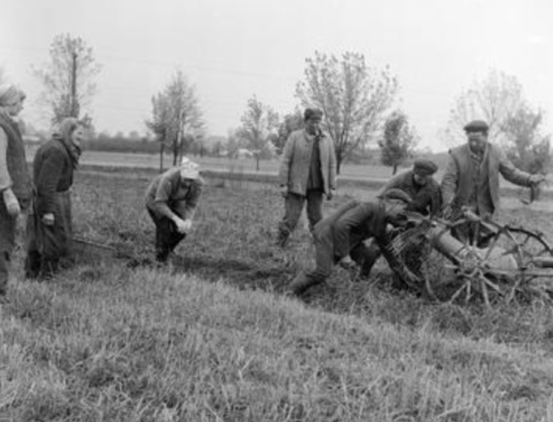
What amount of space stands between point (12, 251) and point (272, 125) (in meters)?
32.8

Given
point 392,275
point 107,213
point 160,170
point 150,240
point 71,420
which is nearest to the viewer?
point 71,420

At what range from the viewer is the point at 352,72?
28208mm

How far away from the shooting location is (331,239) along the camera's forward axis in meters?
5.96

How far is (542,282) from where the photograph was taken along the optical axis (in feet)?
20.2

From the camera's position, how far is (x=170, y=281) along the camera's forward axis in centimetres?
599

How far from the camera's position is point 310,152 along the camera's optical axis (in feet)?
26.9

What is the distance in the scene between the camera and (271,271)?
7.09 metres

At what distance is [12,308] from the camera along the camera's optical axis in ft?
15.4

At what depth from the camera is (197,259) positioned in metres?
7.63

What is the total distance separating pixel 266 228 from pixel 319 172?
1.81m

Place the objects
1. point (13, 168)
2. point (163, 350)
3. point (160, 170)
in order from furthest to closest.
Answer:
point (160, 170)
point (13, 168)
point (163, 350)

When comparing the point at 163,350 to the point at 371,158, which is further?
the point at 371,158

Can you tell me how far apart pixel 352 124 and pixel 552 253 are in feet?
72.6

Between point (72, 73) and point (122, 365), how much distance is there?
28469mm

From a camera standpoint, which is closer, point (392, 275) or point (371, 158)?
point (392, 275)

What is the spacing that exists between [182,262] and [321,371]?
153 inches

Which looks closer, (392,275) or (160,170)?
(392,275)

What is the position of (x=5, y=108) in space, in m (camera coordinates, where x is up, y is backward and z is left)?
(0.76, -5.06, 2.01)

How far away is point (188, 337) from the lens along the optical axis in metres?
4.11

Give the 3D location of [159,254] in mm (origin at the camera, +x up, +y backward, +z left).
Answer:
(-464, -7346, 1256)

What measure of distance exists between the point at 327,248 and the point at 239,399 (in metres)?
2.75

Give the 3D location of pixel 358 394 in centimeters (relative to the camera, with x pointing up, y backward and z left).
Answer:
(-94, -354, -42)
